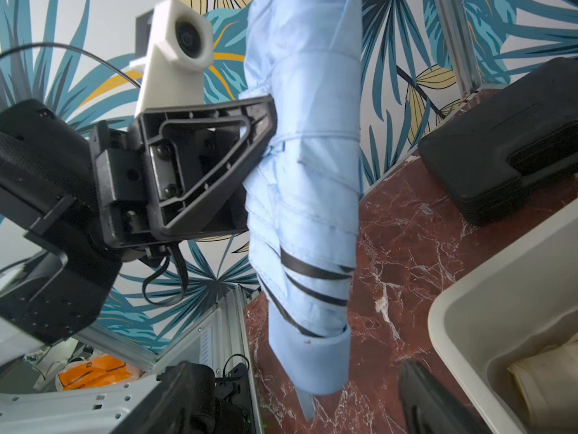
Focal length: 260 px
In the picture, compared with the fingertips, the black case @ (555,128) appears higher.
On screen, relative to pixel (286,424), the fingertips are higher.
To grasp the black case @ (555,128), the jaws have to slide right.
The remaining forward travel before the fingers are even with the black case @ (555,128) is 29 cm.
